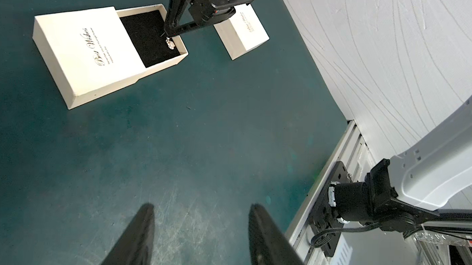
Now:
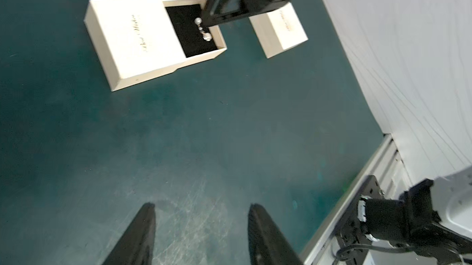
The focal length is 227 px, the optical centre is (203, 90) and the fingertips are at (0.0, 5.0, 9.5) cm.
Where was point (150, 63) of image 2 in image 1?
[107, 77]
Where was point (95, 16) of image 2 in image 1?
[42, 33]
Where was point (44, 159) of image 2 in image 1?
out of view
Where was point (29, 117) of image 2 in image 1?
out of view
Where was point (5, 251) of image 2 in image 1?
out of view
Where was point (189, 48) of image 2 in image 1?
[150, 57]
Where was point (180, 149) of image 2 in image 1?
[148, 161]
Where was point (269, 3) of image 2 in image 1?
[211, 17]
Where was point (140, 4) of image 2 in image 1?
[92, 16]
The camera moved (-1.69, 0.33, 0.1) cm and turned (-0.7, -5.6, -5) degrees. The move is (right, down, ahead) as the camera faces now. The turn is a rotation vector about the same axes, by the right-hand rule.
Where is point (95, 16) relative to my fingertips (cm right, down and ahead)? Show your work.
Same point in image 1: (42, 33)
Lens distortion: small
Corrected for the turn = (42, 33) rotated by (0.7, 5.6, 5) degrees = (78, 21)
Parallax in x = 78 − 95 = -17 px
Pixels from centre = 78 − 203 = -125 px
Depth = (focal length × move right − pixels from centre × move ahead) ÷ parallax = (227 × (-1.69) − (-125) × 0.1) ÷ (-17) = (-383.63 − (-12.5)) ÷ (-17) = -371.13 ÷ (-17) = 21.8 cm
Right of the camera ≈ -10.4 cm
Down from the camera ≈ -6.8 cm
Offset = (right, down, depth) − fingertips = (-10.4, -6.8, 21.8) − (0.0, 5.0, 9.5) = (-10.4, -11.8, 12.3) cm
Is that point where the fingertips would close? no
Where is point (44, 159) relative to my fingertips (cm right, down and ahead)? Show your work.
Same point in image 1: out of view, so can't triangulate
Depth ≈ 18.5 cm
Right of the camera ≈ -12.9 cm
Down from the camera ≈ 5.3 cm
Offset = (right, down, depth) − fingertips = (-12.9, 5.3, 18.5) − (0.0, 5.0, 9.5) = (-12.9, 0.3, 9.0) cm
Is that point where the fingertips would close? no
